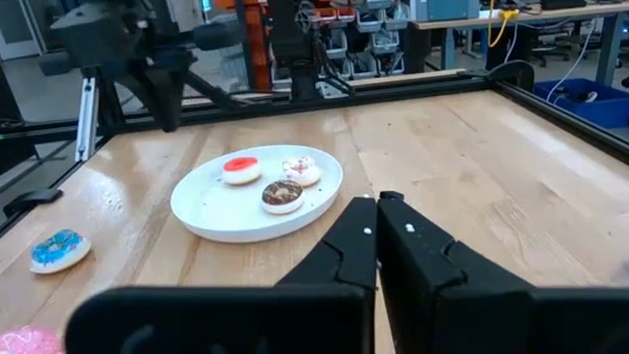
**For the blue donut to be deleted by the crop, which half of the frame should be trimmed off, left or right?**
Left.

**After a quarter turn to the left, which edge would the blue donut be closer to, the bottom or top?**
Bottom.

